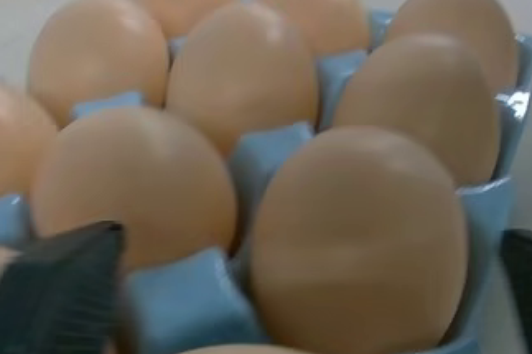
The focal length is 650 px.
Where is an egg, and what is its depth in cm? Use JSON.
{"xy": [458, 7], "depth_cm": 17.6}
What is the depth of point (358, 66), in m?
0.17
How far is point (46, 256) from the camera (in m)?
0.08
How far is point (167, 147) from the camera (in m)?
0.13
